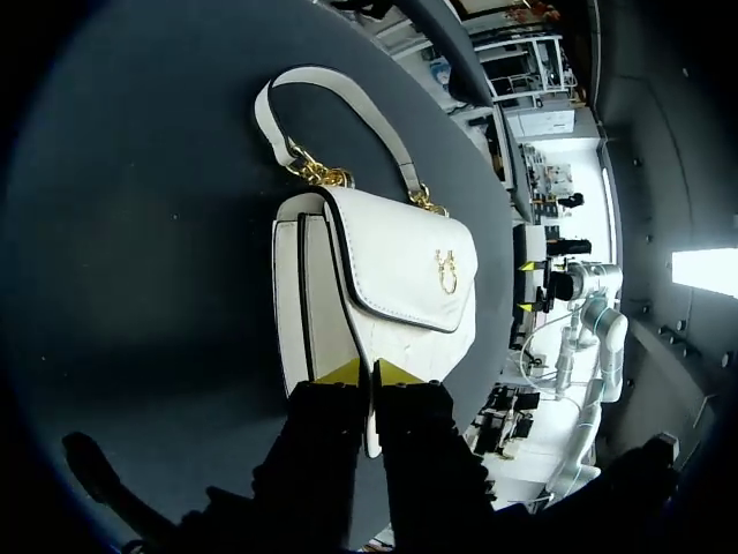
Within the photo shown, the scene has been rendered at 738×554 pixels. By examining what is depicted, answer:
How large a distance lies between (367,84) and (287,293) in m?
0.23

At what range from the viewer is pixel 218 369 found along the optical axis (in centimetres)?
11.1

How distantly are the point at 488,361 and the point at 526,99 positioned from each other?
4.36 meters

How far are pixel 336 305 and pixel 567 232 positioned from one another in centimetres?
527.8

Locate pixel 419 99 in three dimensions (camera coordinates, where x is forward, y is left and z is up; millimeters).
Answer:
(283, -73, 254)

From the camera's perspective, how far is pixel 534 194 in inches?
162.68

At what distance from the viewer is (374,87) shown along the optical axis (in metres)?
0.21

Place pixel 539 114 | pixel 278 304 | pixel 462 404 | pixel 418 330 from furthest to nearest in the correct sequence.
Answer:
pixel 539 114, pixel 462 404, pixel 418 330, pixel 278 304

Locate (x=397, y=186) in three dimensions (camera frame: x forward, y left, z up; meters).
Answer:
(0.236, -0.029, 0.090)

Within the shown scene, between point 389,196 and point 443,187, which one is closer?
point 389,196

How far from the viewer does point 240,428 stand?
0.12 metres

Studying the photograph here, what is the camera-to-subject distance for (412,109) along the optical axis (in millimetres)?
268

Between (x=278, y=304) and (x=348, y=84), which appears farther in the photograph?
(x=348, y=84)

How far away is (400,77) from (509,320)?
865mm

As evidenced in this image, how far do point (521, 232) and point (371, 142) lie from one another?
65.64 inches

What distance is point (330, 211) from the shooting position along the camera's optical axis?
4.16 inches

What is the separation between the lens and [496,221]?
0.60m

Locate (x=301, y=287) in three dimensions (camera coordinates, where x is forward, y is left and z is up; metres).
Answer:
(0.118, 0.033, -0.006)

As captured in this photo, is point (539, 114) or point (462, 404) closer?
point (462, 404)

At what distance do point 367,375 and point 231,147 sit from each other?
0.14 m

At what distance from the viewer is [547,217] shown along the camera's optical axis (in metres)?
3.84

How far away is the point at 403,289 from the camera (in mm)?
132

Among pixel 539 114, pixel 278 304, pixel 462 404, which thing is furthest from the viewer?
pixel 539 114
